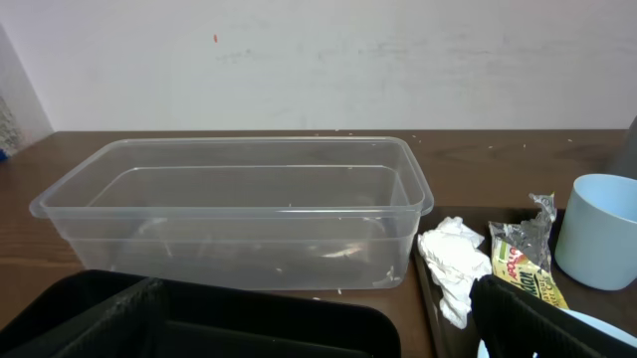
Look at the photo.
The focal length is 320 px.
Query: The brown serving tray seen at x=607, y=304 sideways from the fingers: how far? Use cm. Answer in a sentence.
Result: To line the gripper up with the brown serving tray seen at x=607, y=304, it needs to move 24.6 centimeters right.
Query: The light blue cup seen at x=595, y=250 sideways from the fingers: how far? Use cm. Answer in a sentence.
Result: To line the gripper up with the light blue cup seen at x=595, y=250, it needs to move 22.9 centimeters right.
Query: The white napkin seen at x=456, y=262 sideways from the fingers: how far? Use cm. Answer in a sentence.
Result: To line the gripper up with the white napkin seen at x=456, y=262, it needs to move 12.2 centimeters right.
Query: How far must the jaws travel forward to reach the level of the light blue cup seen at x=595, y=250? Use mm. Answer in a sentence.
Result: For the fingertips to be even with the light blue cup seen at x=595, y=250, the arm must advance 143 millimeters.
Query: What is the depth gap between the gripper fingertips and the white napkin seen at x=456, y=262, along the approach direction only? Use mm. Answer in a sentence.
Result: Only counting the approach direction, the white napkin seen at x=456, y=262 is forward of the fingertip plane by 157 millimeters.
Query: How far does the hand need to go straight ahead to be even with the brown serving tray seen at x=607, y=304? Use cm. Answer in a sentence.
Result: Along the tool axis, the brown serving tray seen at x=607, y=304 sits beyond the tool tip by 12.9 centimeters.
